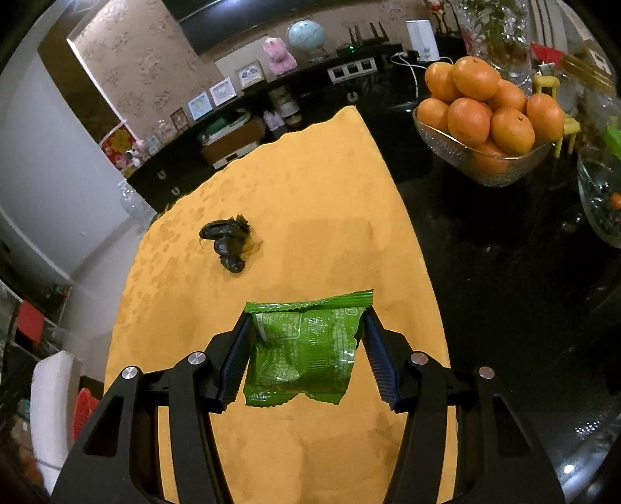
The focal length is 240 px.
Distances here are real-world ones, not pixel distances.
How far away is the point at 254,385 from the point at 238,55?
64.28 inches

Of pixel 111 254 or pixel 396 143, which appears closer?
pixel 396 143

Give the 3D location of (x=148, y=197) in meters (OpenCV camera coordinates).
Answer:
(-0.998, -0.357, 1.225)

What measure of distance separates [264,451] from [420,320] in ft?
0.54

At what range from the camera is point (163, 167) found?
111.3cm

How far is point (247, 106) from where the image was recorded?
1081 mm

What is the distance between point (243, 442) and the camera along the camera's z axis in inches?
6.04

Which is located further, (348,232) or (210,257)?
(210,257)

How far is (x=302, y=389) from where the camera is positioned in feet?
0.31

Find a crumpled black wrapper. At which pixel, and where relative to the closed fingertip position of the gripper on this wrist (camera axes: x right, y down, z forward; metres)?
(227, 244), offset (-0.096, -0.048, 0.141)

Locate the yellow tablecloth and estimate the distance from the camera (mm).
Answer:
[322,217], 273 mm

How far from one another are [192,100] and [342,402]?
1.38 metres

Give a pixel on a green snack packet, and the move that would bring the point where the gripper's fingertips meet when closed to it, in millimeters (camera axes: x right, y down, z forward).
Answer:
(305,345), offset (-3, 3, -31)

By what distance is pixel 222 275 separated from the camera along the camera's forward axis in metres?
0.28

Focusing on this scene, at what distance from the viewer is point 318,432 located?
0.14 meters

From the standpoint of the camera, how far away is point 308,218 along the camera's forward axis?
282 millimetres

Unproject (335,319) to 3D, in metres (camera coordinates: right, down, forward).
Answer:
(0.012, 0.029, 0.104)

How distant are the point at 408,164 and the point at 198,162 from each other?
1215 millimetres

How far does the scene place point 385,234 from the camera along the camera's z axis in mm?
221

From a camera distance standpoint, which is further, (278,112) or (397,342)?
(278,112)
